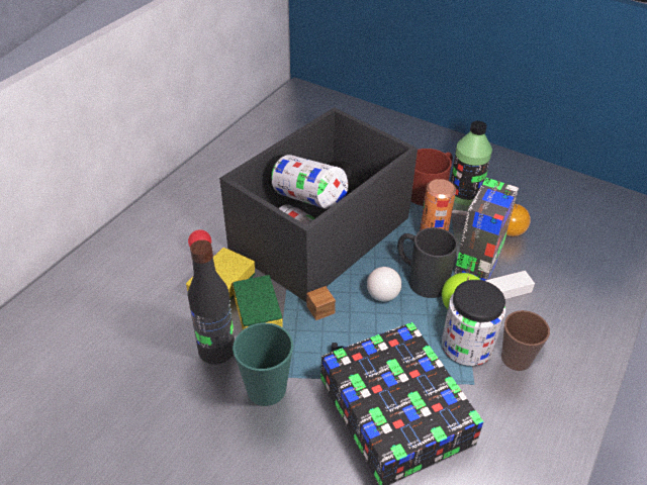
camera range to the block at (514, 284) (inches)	46.7
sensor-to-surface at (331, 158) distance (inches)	54.5
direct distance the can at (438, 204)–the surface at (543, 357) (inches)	12.4
